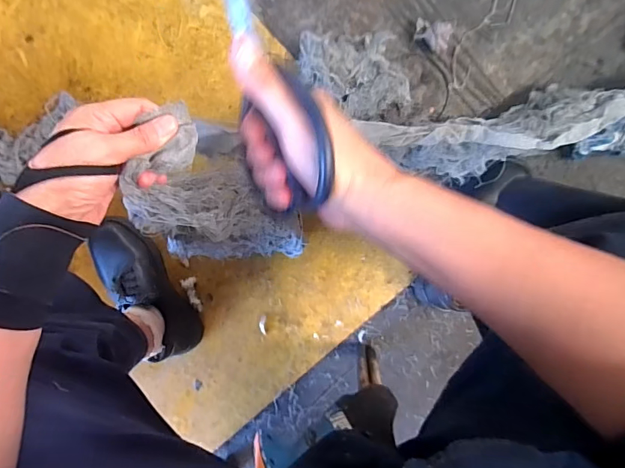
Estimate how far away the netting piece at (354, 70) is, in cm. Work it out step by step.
Endpoints: (302, 75), (408, 76)
Actual span ≈ 16.6 cm
Span in the image = √((408 - 302)² + (76 - 75)²) = 106 px
Focal length ≈ 440 px
Depth = focal length × actual span / span in the image = 440 × 16.6 / 106 = 68.9 cm
